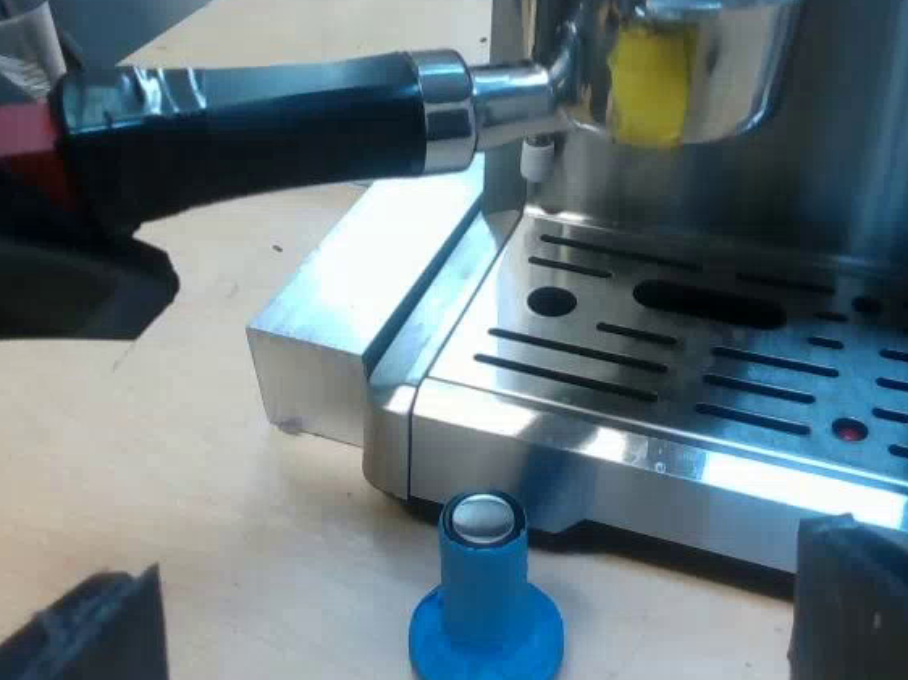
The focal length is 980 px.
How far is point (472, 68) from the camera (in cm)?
21.2
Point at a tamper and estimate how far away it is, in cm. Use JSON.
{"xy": [485, 616], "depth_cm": 29.4}
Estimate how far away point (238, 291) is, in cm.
48.5
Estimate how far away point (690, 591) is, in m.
0.343
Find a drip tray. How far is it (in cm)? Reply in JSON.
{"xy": [693, 364], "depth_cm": 34.6}
